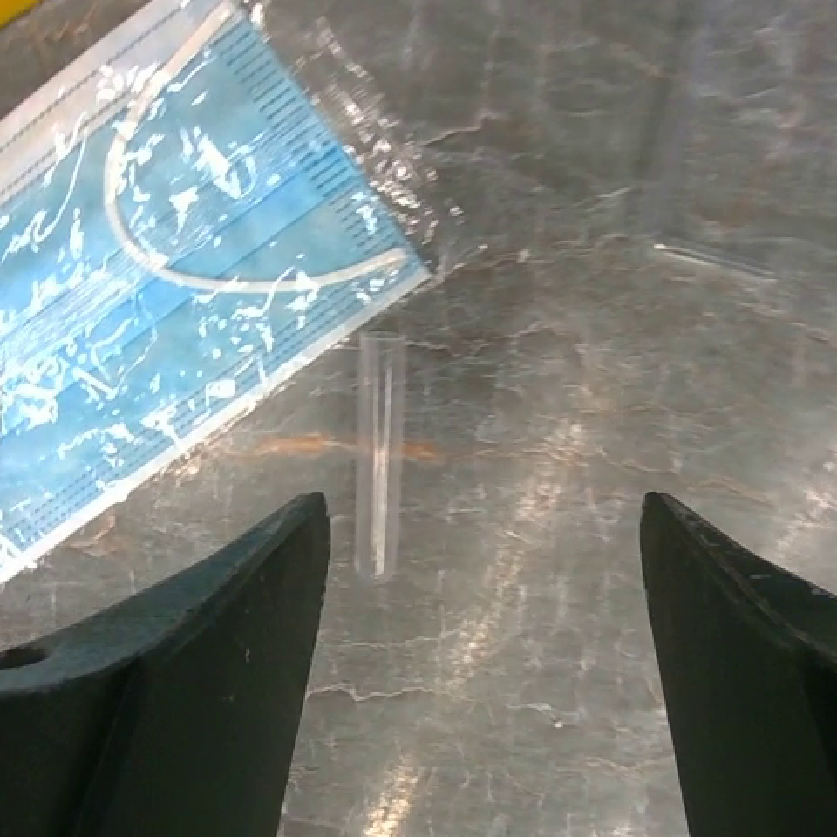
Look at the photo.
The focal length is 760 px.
left or right from the gripper to the mask at pixel (129,262): Left
fingers to the mask at pixel (129,262) forward along the tool axis: 0.08 m
